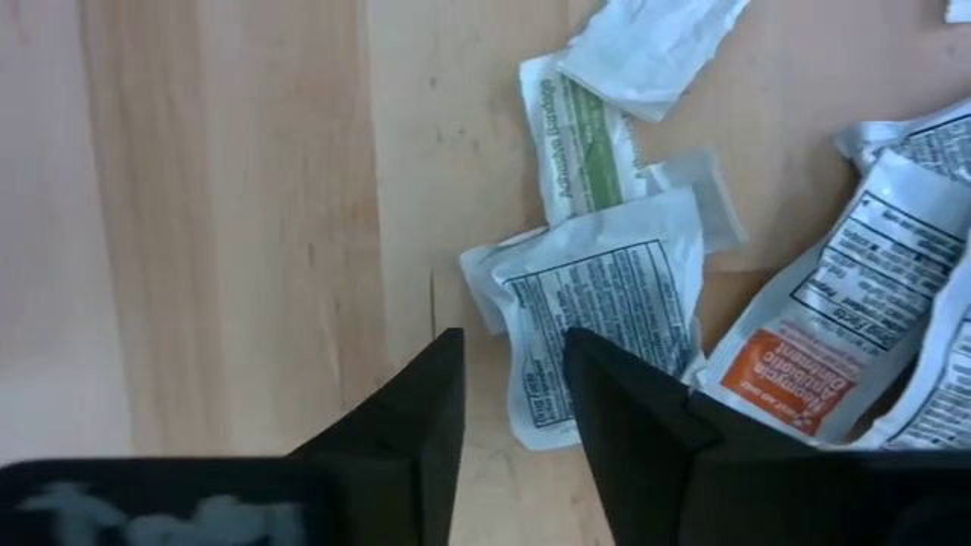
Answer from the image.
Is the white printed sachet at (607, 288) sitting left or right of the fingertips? right
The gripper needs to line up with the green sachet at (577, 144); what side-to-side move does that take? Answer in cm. 0.8 centimeters right
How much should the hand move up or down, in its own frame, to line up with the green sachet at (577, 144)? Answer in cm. 4.5 centimeters up
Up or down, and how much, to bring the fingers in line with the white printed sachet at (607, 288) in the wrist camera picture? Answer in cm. 1.9 centimeters up
